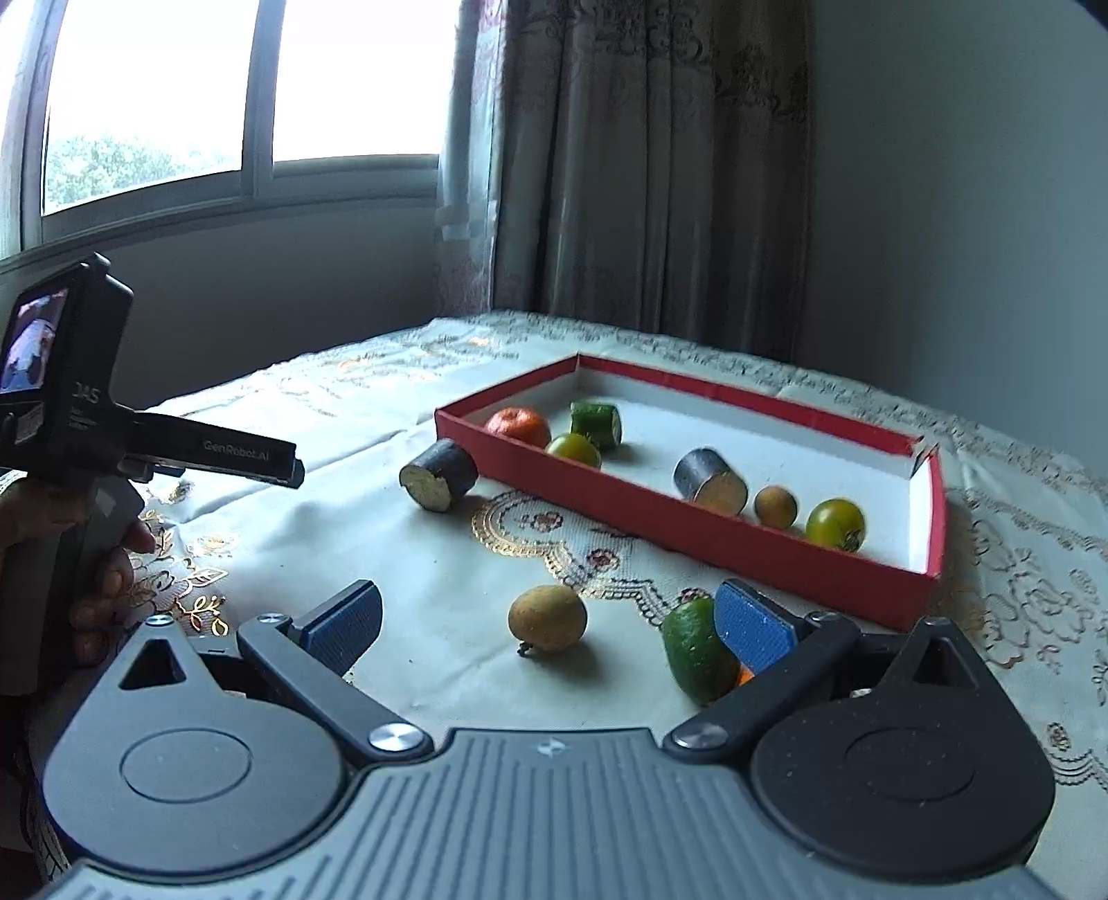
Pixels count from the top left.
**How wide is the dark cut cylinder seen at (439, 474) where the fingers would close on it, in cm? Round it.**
4 cm

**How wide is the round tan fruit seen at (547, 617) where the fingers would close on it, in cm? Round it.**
3 cm

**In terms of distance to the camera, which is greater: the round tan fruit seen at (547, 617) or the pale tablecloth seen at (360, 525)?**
the pale tablecloth

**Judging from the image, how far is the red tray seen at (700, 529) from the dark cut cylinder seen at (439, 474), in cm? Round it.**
14 cm

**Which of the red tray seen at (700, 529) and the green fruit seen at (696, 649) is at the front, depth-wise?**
the green fruit

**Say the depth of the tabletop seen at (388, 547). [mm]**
258 mm

